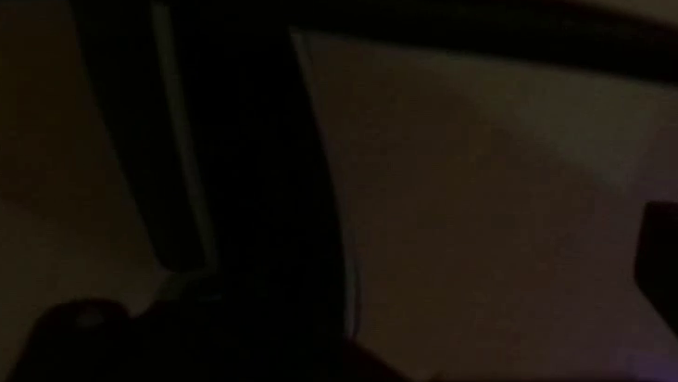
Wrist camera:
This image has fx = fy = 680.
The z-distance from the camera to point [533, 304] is 34 cm.
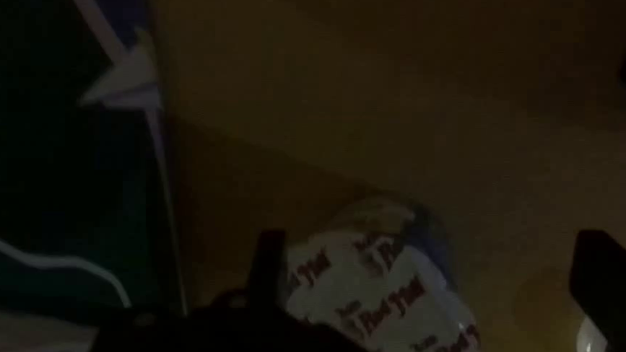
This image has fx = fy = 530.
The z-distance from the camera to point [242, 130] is 30 cm.
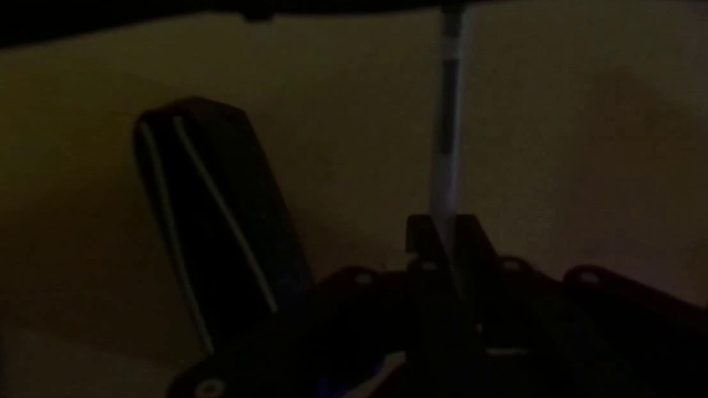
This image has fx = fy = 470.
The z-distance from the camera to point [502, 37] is 36 cm.
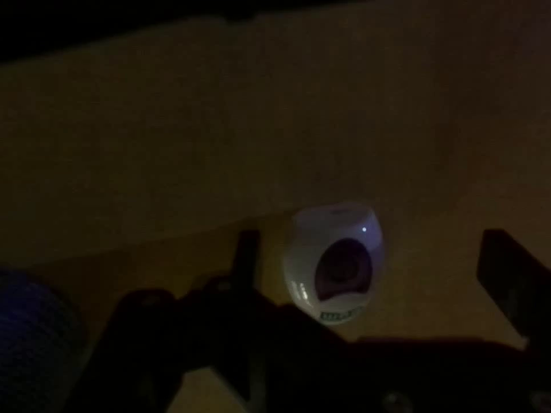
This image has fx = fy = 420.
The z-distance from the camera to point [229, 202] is 16 cm.
